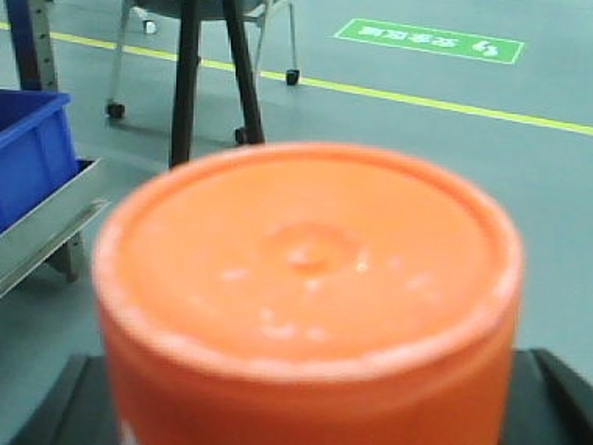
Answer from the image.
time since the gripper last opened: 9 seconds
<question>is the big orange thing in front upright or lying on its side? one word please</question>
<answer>upright</answer>
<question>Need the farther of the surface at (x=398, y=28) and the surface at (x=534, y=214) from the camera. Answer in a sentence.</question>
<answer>Of the two, the surface at (x=398, y=28) and the surface at (x=534, y=214), the farther is the surface at (x=398, y=28).</answer>
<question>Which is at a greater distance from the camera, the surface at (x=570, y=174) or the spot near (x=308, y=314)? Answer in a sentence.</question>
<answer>Of the pair the surface at (x=570, y=174) and the spot near (x=308, y=314), the one farther out is the surface at (x=570, y=174).</answer>
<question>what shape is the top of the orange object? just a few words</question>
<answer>round, like a disc</answer>
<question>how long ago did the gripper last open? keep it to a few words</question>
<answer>9 seconds ago</answer>
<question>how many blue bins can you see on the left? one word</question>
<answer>one</answer>
